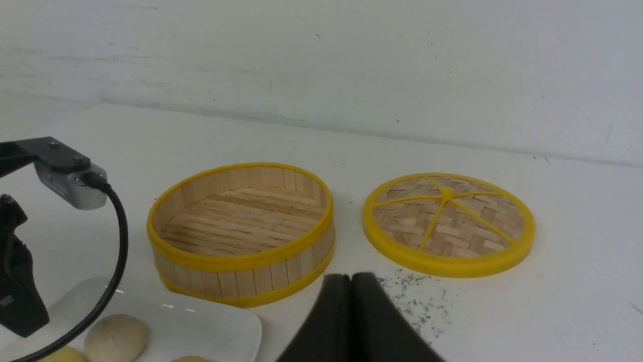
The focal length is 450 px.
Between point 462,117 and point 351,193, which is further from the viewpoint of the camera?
point 462,117

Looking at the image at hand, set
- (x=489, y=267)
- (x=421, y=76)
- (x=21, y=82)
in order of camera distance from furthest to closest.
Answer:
(x=21, y=82)
(x=421, y=76)
(x=489, y=267)

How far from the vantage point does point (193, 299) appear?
1.572 ft

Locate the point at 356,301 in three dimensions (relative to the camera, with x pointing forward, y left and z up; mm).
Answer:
(98, -6, -24)

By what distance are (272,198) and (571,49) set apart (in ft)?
1.69

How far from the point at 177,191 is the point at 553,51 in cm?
60.4

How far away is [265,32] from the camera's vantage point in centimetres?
86.3

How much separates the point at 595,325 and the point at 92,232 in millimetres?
625

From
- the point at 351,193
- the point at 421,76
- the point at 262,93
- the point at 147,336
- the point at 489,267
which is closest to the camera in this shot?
the point at 147,336

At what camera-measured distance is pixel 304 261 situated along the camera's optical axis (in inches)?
20.01

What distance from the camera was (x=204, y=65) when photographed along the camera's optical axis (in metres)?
0.94

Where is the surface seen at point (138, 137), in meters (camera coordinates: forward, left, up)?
(0.911, 0.382, 0.105)

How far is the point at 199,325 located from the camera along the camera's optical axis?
0.46 meters

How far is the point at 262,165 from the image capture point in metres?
0.63

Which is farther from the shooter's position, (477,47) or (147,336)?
(477,47)

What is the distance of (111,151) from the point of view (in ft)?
2.81

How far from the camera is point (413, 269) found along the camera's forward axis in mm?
547

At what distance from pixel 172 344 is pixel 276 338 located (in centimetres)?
10.0

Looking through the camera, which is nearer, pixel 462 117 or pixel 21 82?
pixel 462 117

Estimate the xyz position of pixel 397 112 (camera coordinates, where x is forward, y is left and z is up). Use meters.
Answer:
(0.854, -0.125, 0.144)

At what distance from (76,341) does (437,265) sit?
388mm

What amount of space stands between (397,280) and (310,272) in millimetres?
102

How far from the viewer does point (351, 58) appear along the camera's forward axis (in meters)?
0.83
